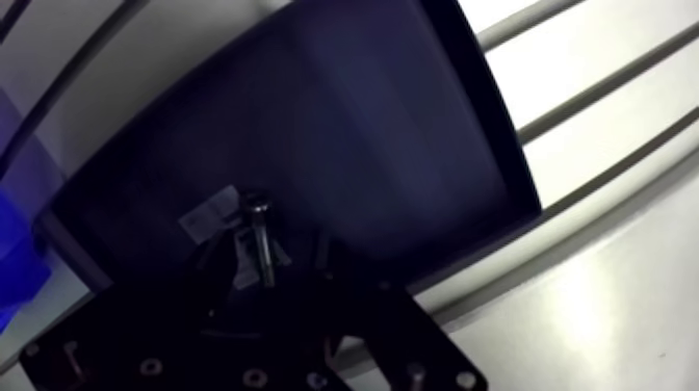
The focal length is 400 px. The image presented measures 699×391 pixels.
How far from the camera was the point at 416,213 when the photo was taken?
0.608 feet

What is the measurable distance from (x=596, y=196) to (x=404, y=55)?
0.452ft

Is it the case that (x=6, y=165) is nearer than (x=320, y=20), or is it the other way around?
(x=320, y=20)

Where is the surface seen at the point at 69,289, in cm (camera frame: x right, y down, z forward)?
(-18.1, 5.5, 21.2)

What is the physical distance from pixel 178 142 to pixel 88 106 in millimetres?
53

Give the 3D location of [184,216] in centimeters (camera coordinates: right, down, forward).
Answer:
(-7.7, 0.5, 18.2)

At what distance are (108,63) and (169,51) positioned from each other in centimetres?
3.2

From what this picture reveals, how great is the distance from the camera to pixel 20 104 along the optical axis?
6.04 inches

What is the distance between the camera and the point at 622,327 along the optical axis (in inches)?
9.19

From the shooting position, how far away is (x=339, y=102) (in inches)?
6.30

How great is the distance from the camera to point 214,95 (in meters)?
0.156

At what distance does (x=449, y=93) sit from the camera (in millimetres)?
159

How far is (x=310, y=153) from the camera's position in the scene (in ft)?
0.557

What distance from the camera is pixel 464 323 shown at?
8.70 inches

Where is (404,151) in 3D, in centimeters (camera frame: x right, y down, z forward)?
(2.5, -2.4, 17.1)

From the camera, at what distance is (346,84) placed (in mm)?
157

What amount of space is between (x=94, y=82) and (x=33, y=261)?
0.113 m

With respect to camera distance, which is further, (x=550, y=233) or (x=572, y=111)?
(x=550, y=233)

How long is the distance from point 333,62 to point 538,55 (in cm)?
9.4

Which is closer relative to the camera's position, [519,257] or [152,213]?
[152,213]

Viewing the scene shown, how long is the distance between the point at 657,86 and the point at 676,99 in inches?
0.76
